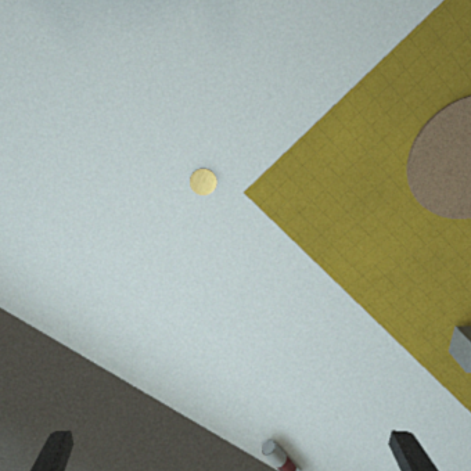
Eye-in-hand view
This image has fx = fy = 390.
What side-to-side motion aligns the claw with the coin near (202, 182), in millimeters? 10 millimetres to the left
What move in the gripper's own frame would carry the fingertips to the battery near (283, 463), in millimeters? 80 millimetres to the right; 328 millimetres down; 232 millimetres forward
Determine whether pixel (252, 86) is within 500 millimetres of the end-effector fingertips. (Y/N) Y
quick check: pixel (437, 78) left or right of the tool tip right
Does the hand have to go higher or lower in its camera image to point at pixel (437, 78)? up
